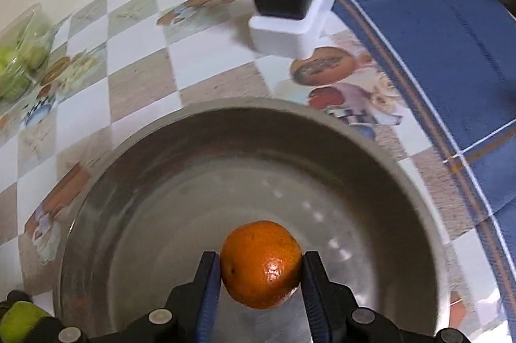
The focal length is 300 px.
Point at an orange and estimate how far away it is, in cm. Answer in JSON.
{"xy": [261, 264], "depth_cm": 10.9}
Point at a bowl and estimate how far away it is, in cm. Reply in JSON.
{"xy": [160, 159], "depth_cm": 19.3}
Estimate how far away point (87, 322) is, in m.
0.165
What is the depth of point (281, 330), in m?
0.161
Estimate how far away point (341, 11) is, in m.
0.233
